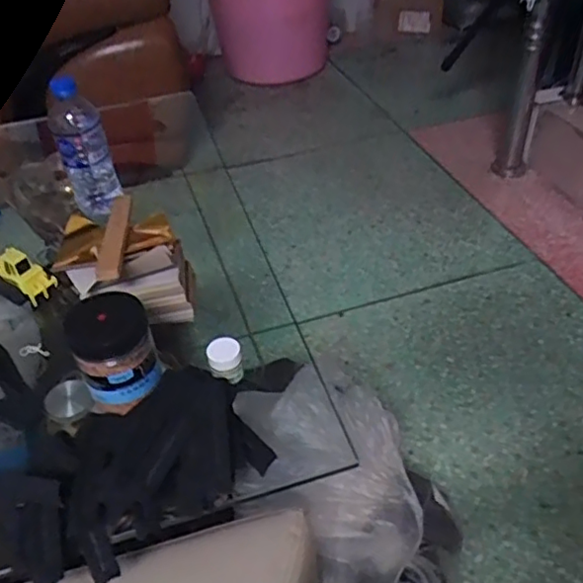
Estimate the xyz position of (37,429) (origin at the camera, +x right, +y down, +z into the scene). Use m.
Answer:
(-0.256, 0.139, 0.612)

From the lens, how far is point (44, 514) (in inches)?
19.84

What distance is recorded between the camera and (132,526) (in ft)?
1.670

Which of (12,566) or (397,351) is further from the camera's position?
(397,351)

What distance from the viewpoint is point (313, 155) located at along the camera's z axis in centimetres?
207.3

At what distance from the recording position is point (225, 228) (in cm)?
173.0

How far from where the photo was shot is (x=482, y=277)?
1540 millimetres

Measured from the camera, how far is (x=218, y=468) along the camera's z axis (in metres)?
0.550

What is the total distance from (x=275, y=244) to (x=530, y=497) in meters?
0.924

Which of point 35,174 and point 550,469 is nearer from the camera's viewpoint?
point 550,469

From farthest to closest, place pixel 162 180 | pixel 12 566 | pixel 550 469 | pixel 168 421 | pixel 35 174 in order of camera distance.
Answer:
pixel 162 180, pixel 35 174, pixel 550 469, pixel 168 421, pixel 12 566

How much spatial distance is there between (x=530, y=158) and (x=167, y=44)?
51.33 inches

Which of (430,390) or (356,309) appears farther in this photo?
(356,309)

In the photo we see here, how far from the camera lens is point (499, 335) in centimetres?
133.5

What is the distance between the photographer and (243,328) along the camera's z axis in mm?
1393

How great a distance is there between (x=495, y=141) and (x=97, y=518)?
210.9cm

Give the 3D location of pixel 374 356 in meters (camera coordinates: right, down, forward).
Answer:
(0.177, 0.137, 1.290)

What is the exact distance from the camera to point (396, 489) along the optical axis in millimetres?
733

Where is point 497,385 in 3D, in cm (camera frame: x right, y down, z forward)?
(41.7, 19.1, 123.0)

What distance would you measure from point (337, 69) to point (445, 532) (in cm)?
230.1

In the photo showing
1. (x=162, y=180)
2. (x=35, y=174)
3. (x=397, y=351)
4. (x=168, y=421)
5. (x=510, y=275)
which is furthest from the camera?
(x=162, y=180)

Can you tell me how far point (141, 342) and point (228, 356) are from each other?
3.52 inches

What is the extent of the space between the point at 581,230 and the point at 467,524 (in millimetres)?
1140
